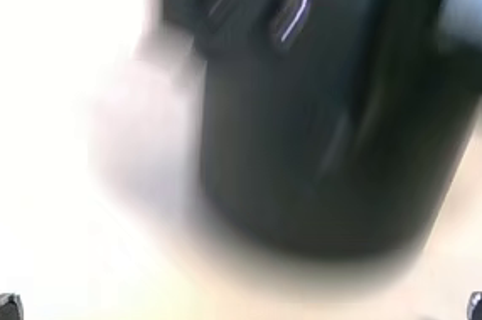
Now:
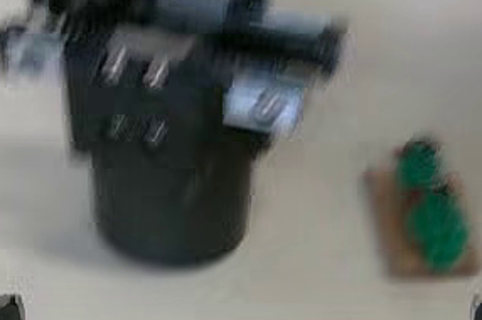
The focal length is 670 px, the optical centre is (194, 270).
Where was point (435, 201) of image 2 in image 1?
out of view
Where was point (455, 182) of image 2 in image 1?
out of view
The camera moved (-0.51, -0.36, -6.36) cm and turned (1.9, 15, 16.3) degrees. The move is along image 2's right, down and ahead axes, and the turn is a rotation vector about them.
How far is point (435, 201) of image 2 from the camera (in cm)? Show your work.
Same point in image 1: out of view, so can't triangulate
Depth ~ 19.8 cm
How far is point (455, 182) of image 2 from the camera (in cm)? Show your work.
Same point in image 1: out of view, so can't triangulate
Depth ~ 21.6 cm
